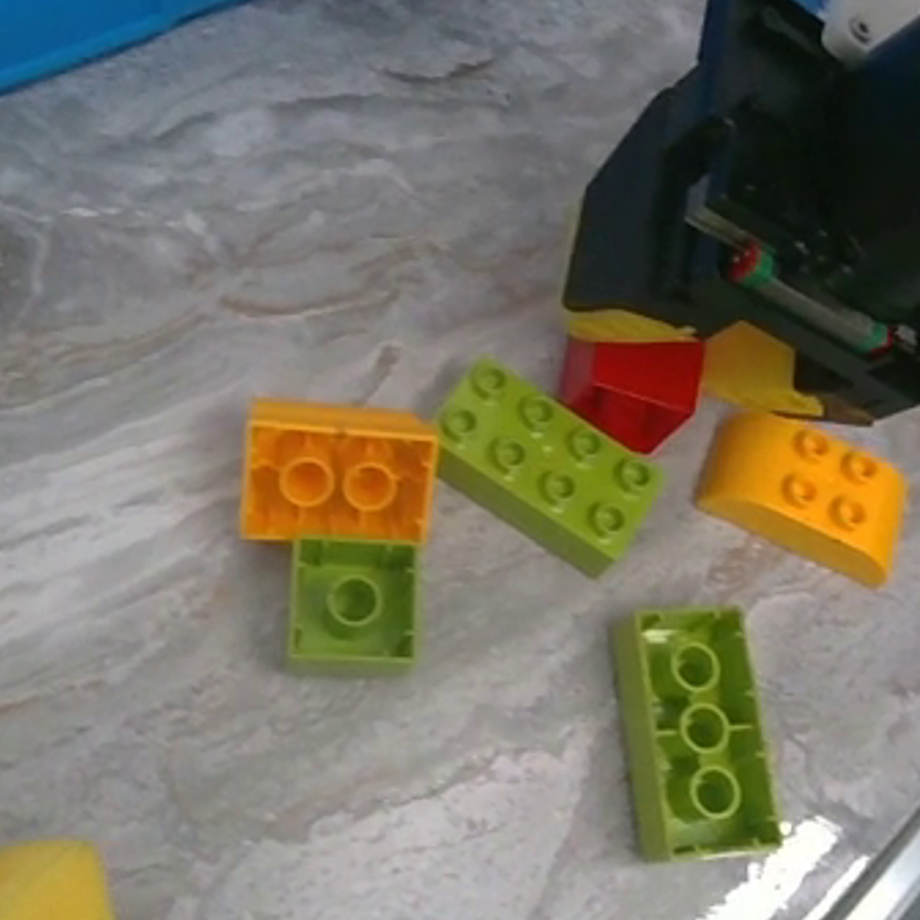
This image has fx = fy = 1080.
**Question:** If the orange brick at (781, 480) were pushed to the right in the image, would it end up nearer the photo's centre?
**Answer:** No.

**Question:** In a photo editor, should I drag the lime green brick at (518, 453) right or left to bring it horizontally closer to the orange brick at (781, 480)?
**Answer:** Right.

